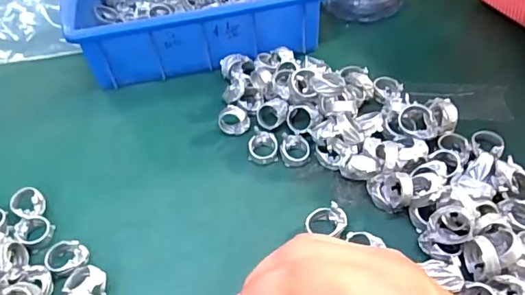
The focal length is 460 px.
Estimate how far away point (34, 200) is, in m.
0.36
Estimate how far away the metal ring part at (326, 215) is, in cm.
33.4
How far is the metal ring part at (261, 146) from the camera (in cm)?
38.4
